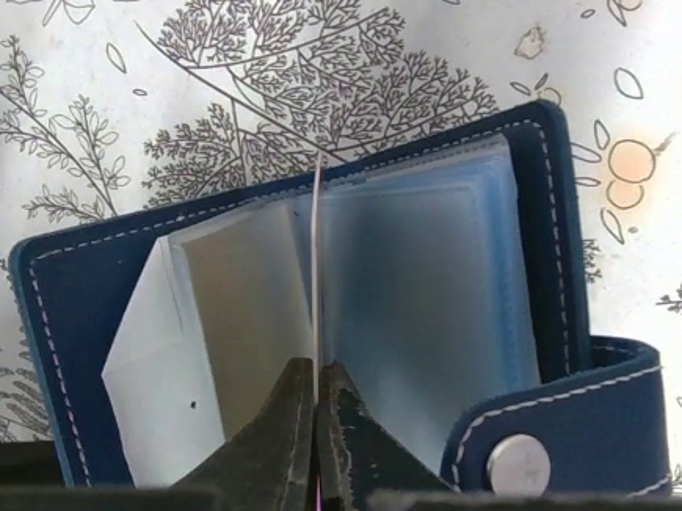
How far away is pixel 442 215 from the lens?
0.126 metres

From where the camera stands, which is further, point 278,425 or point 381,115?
point 381,115

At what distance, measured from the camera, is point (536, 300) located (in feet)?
0.407

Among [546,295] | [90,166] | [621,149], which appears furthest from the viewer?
[90,166]

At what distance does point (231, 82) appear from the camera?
179 mm

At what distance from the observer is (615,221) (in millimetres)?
166

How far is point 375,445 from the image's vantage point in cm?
9.5

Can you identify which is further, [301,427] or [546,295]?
[546,295]

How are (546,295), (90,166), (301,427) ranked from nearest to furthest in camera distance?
(301,427) < (546,295) < (90,166)

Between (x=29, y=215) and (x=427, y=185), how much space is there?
12.5 centimetres

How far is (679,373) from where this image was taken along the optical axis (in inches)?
6.59

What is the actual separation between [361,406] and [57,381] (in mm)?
63

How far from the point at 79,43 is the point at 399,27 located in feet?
0.284

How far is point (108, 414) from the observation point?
0.135 meters

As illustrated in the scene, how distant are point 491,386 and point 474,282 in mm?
19

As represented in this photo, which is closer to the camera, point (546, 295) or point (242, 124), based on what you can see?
point (546, 295)

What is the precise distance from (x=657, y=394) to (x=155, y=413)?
92 millimetres

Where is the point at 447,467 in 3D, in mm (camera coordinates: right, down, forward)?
(16, 32, 102)

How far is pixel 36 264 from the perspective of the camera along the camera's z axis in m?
0.131

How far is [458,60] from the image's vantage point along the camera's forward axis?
0.168 m

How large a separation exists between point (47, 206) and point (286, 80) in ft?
0.255

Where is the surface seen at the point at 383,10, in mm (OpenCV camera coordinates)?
(10, -60, 170)

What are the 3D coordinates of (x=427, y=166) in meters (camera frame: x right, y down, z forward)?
(0.016, -0.017, 0.130)
